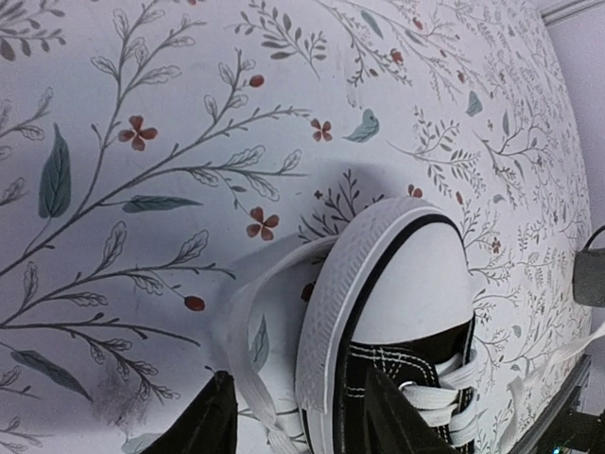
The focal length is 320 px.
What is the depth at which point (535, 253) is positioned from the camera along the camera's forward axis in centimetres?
26.5

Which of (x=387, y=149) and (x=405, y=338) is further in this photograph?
(x=387, y=149)

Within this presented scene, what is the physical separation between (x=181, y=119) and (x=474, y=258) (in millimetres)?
201

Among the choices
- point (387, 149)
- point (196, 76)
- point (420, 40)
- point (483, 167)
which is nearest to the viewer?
point (196, 76)

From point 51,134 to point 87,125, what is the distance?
15 mm

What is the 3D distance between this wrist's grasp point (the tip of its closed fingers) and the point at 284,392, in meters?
0.044

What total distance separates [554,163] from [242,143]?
1.325 feet

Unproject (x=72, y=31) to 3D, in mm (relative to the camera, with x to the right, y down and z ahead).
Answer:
(-95, -80, 95)

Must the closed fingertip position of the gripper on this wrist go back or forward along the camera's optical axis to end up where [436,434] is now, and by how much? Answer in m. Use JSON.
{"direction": "back", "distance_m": 0.036}

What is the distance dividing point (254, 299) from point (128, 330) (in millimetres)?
52

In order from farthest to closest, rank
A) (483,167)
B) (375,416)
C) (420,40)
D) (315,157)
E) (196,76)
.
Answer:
(483,167), (420,40), (315,157), (196,76), (375,416)

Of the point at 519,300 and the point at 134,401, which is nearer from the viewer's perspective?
the point at 134,401

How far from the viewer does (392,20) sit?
0.609 ft

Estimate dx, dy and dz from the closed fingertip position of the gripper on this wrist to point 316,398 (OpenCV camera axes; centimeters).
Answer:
(0.6, 1.8, 2.2)

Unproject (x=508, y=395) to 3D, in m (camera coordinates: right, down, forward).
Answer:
(0.198, 0.164, 0.231)

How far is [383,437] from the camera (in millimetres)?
71

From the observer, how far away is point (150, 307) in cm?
10.8

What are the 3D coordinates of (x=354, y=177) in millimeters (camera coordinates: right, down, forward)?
(27, -22, 156)

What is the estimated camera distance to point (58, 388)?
86 mm

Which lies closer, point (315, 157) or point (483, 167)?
point (315, 157)

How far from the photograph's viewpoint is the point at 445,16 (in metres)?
0.224

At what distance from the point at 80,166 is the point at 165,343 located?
0.073m

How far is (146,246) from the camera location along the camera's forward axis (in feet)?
0.358

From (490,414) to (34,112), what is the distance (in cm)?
36.5

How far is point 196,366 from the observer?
0.113 m

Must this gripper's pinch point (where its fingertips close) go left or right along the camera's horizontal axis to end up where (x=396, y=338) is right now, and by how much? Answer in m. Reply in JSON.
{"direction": "right", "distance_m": 0.036}

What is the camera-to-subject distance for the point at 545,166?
0.302m
